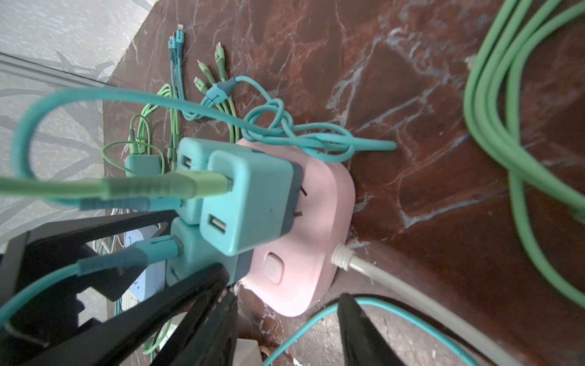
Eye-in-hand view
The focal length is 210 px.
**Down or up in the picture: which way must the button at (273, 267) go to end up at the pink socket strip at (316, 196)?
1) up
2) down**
1) up

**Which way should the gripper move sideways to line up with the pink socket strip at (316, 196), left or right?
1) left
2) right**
2) right

